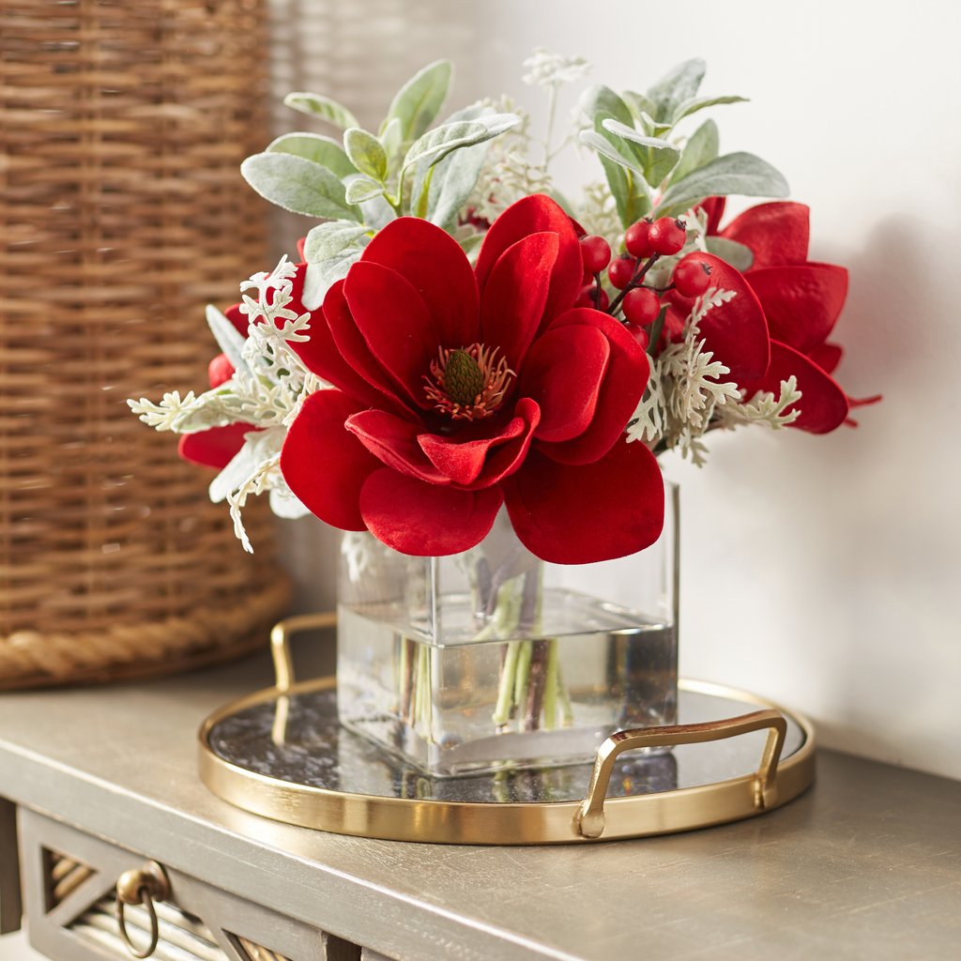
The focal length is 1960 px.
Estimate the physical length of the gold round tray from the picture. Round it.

27 cm

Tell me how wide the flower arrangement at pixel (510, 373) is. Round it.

32 cm

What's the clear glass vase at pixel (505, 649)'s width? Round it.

11 cm

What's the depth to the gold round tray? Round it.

83 cm

